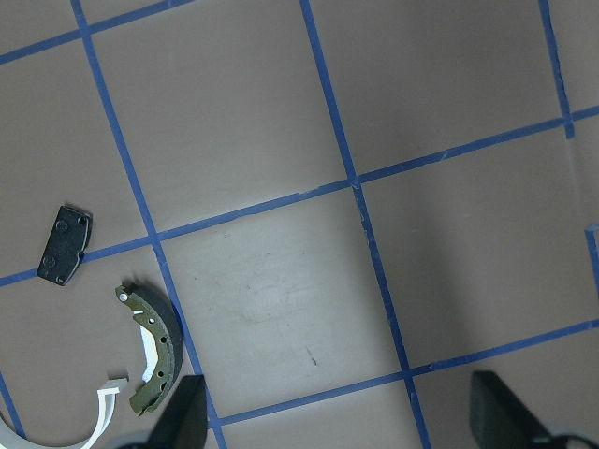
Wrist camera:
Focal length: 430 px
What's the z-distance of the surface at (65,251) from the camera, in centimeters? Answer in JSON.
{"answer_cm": 49.8}

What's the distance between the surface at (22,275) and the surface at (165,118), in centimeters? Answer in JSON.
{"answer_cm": 25.3}

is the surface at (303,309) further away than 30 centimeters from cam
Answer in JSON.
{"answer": true}

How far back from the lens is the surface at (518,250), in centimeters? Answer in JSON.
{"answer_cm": 49.6}

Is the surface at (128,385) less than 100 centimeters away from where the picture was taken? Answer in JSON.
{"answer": true}

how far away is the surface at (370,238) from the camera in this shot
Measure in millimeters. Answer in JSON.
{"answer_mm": 498}

